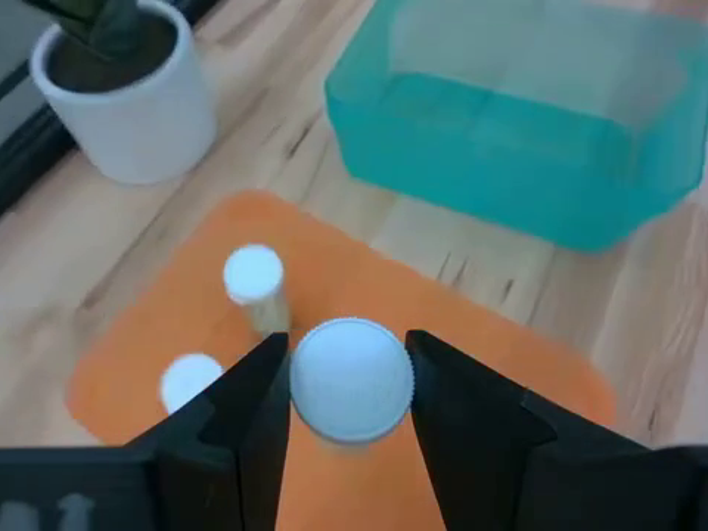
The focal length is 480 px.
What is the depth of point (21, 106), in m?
0.353
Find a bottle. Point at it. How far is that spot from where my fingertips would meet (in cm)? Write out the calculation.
Where the fingertips would meet: at (346, 354), depth ≈ 11.0 cm
Bottle: at (254, 272), depth ≈ 21.3 cm
Ahead = object depth - fingertip depth = 21.3 - 11.0 = 10.3 cm
Right of the fingertips ≈ -3.1 cm
Down from the fingertips ≈ -1.8 cm
Total distance = sqrt(ahead^2 + right^2 + down^2) = sqrt(10.3^2 + (-3.1)^2 + (-1.8)^2) = 10.9 cm
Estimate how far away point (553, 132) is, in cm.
31.6
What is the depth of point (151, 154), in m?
0.302
